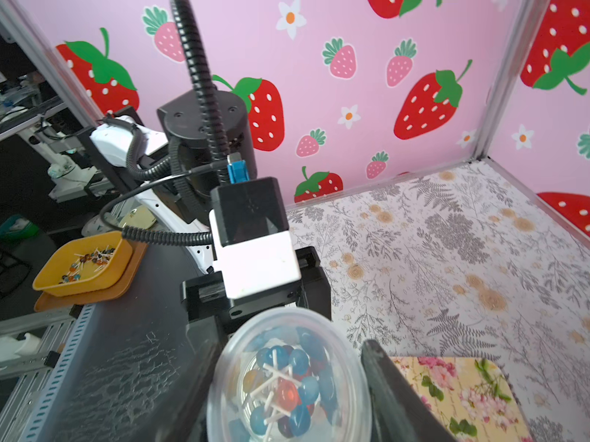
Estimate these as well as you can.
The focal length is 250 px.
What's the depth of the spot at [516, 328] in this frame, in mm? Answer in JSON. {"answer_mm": 468}
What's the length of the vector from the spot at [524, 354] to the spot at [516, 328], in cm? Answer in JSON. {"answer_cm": 4.2}
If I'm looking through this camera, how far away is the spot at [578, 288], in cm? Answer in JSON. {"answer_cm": 49.0}
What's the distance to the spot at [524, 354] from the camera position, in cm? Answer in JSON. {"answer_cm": 44.0}
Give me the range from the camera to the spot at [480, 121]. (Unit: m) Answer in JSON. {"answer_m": 0.748}
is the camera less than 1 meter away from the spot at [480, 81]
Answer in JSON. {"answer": true}
